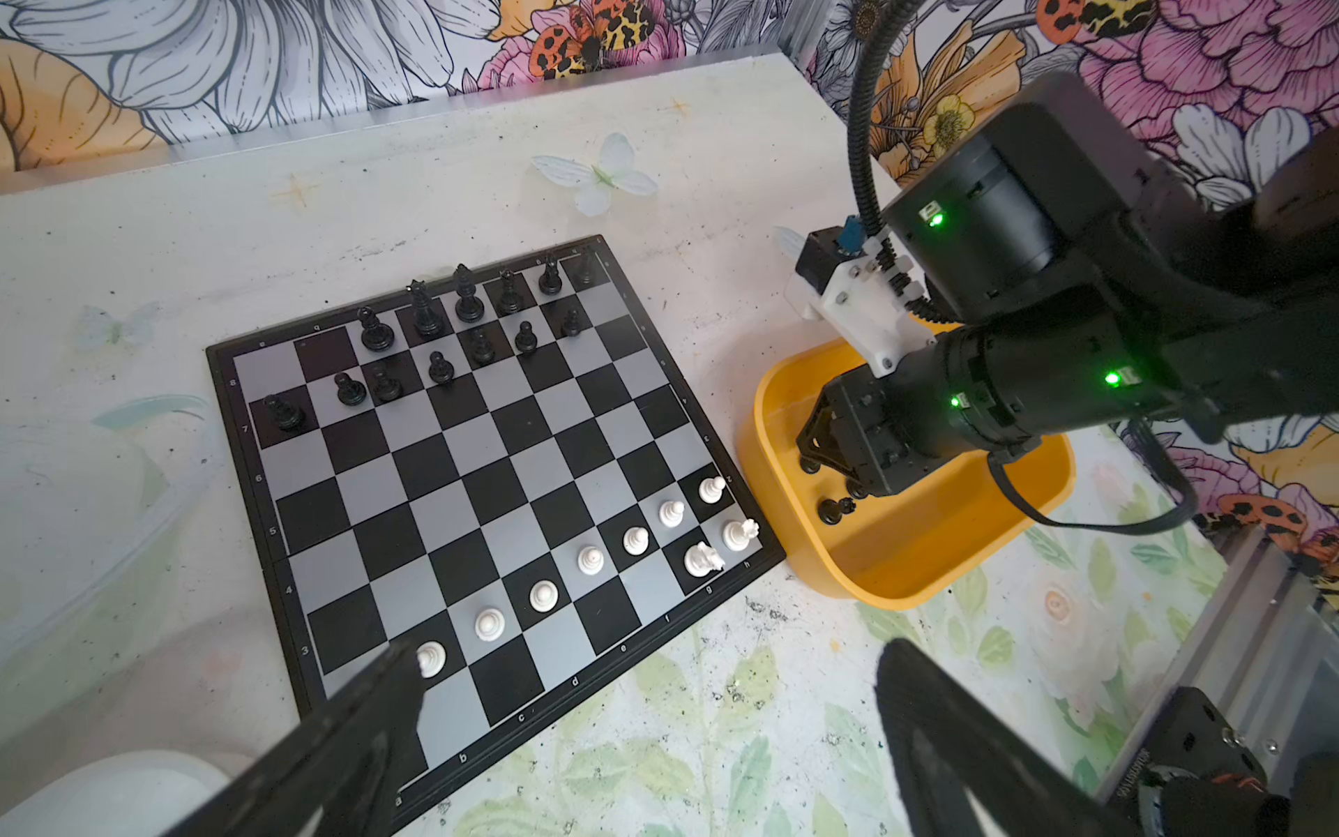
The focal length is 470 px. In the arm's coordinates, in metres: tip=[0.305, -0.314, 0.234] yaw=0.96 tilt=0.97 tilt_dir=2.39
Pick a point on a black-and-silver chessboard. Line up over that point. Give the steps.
Black-and-silver chessboard: pixel (425, 501)
Spot straight below the gripper: (574, 672)
Error right in the image: about -0.097 m
Error up in the image: about 0.087 m
Image right, in the arm's axes = (cos(yaw), sin(yaw)) = (cos(0.96), sin(0.96)) = (0.574, 0.819)
Image up, in the arm's axes = (-sin(yaw), cos(yaw)) = (-0.819, 0.574)
Move = error right * image right + error up * image up = -0.097 * (0.574, 0.819) + 0.087 * (-0.819, 0.574) = (-0.127, -0.030) m
Target = tip + move = (0.305, -0.314) + (-0.127, -0.030) = (0.178, -0.344) m
Distance to move = sqrt((-0.127)^2 + (-0.030)^2) = 0.130 m
Lined up already (within 0.02 m)? 0.130 >= 0.02, so no
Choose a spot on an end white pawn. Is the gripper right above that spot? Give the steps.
End white pawn: pixel (699, 559)
Spot straight below the gripper: (574, 672)
Error right in the image: about 0.073 m
Error up in the image: about 0.058 m
Image right, in the arm's axes = (cos(yaw), sin(yaw)) = (cos(0.96), sin(0.96)) = (0.574, 0.819)
Image up, in the arm's axes = (-sin(yaw), cos(yaw)) = (-0.819, 0.574)
Move = error right * image right + error up * image up = 0.073 * (0.574, 0.819) + 0.058 * (-0.819, 0.574) = (-0.006, 0.093) m
Target = tip + move = (0.305, -0.314) + (-0.006, 0.093) = (0.299, -0.221) m
Distance to move = sqrt((-0.006)^2 + 0.093^2) = 0.093 m
Lined up (within 0.02 m)? 0.093 >= 0.02, so no
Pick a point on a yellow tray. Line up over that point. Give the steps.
Yellow tray: pixel (895, 553)
Spot straight below the gripper: (574, 672)
Error right in the image: about 0.237 m
Error up in the image: about 0.072 m
Image right, in the arm's axes = (cos(yaw), sin(yaw)) = (cos(0.96), sin(0.96)) = (0.574, 0.819)
Image up, in the arm's axes = (-sin(yaw), cos(yaw)) = (-0.819, 0.574)
Move = error right * image right + error up * image up = 0.237 * (0.574, 0.819) + 0.072 * (-0.819, 0.574) = (0.077, 0.235) m
Target = tip + move = (0.305, -0.314) + (0.077, 0.235) = (0.382, -0.079) m
Distance to move = sqrt(0.077^2 + 0.235^2) = 0.247 m
Lined up already (within 0.02 m)? 0.247 >= 0.02, so no
